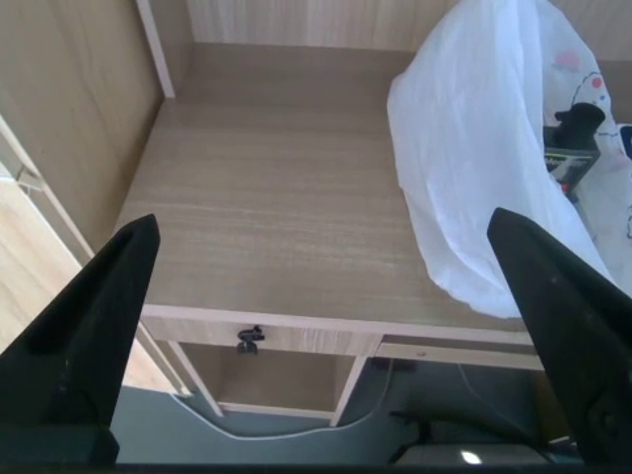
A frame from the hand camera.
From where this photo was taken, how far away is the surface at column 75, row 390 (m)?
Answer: approximately 0.079m
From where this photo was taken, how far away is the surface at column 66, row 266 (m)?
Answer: approximately 0.508m
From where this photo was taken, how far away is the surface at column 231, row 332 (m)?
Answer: approximately 0.491m
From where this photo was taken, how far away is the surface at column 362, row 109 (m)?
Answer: approximately 0.631m
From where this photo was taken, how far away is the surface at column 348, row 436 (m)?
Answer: approximately 1.039m
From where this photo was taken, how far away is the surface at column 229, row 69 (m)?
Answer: approximately 0.666m
